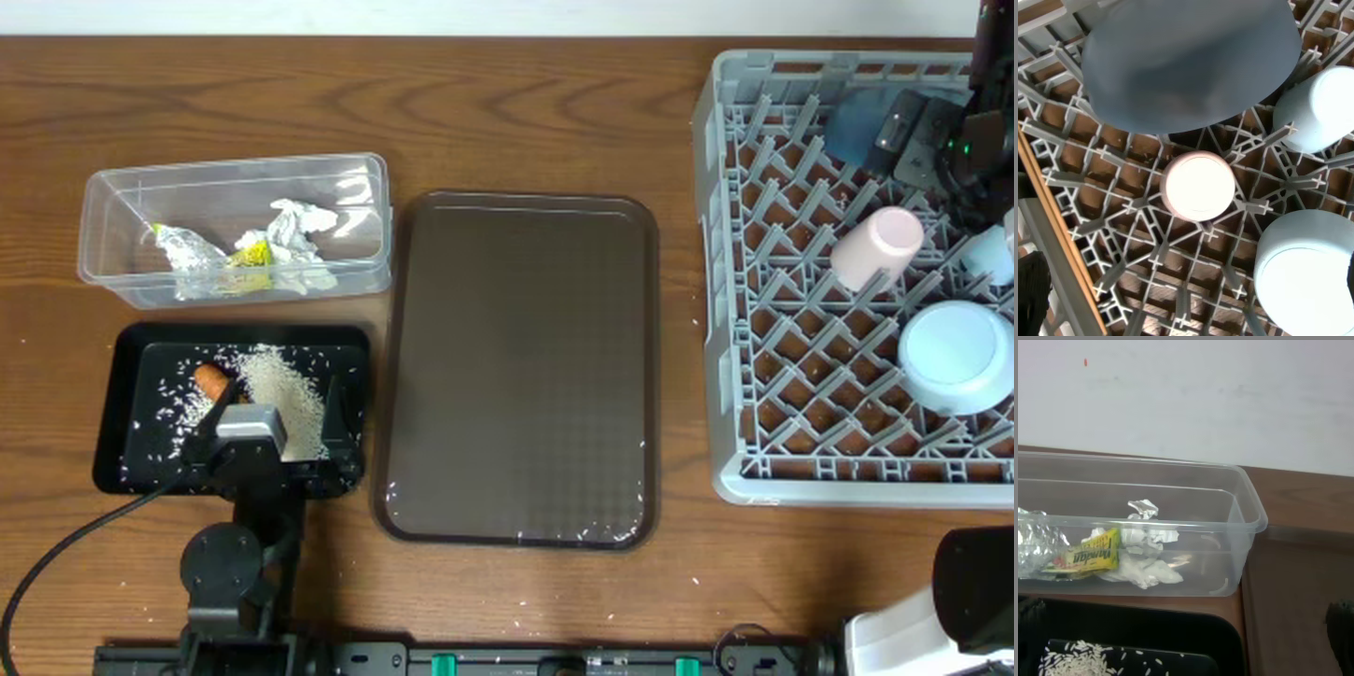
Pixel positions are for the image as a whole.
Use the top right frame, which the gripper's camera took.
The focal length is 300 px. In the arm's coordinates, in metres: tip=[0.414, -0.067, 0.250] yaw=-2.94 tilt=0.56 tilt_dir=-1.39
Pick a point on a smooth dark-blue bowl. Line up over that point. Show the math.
Smooth dark-blue bowl: pixel (1191, 61)
Spot straight below the gripper: (1190, 227)
Offset right in the picture ≈ 0.000 m
Offset up in the picture ≈ 0.124 m
Picture right, in the arm's axes = (cos(yaw), sin(yaw)) = (cos(-2.94), sin(-2.94)) = (-0.980, -0.200)
Picture up, in the arm's axes = (-sin(yaw), cos(yaw)) = (0.200, -0.980)
Move = offset right · picture right + offset up · picture up = 0.000 · (-0.980, -0.200) + 0.124 · (0.200, -0.980) = (0.025, -0.122) m
Target = tip + move = (0.414, -0.067) + (0.025, -0.122) = (0.439, -0.189) m
Distance to move = √(0.025² + (-0.122)²) = 0.125 m
Lined up before moving (within 0.02 m)? 0.125 ≥ 0.02, so no
